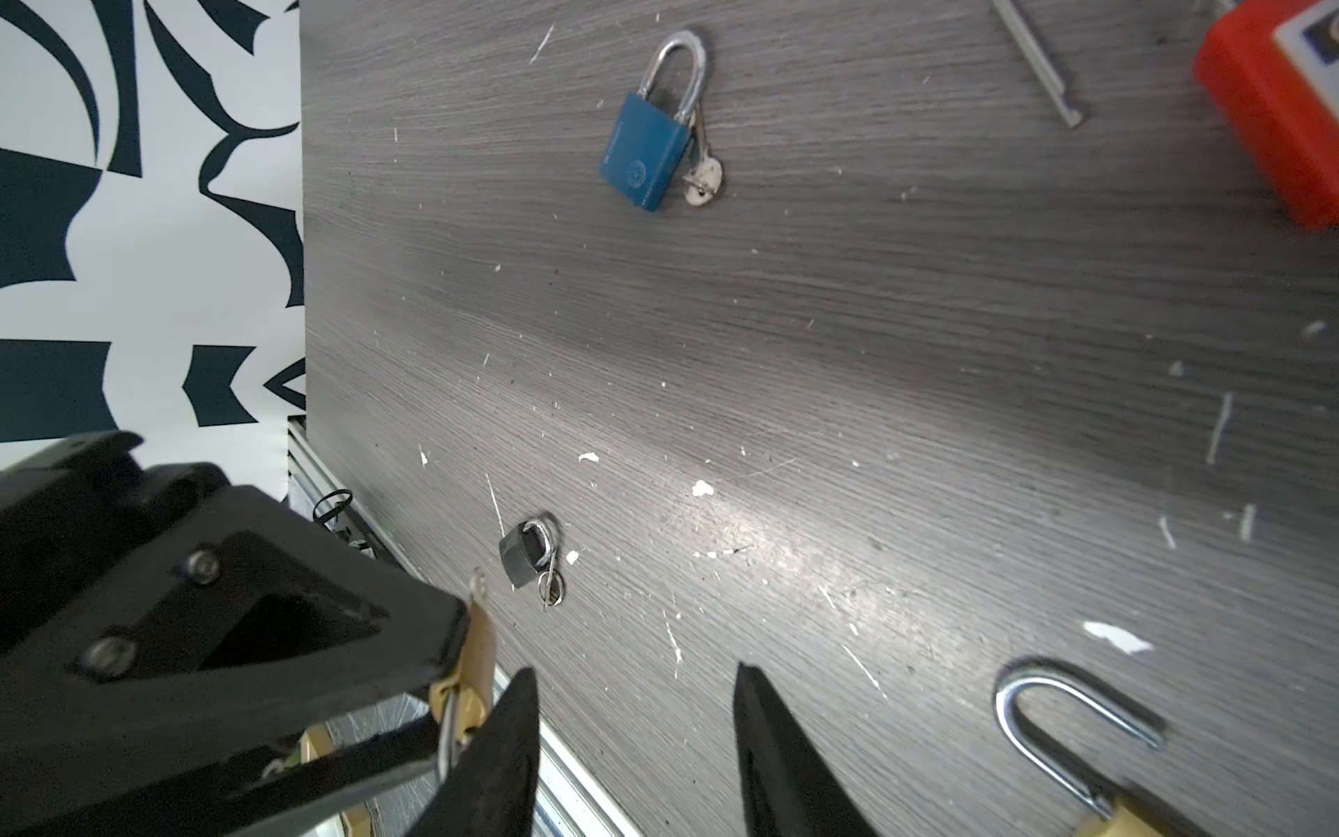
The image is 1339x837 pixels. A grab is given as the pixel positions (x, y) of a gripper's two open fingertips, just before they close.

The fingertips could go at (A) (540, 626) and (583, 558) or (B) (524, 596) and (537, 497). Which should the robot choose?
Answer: B

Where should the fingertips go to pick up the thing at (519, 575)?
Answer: [[520, 506], [550, 617]]

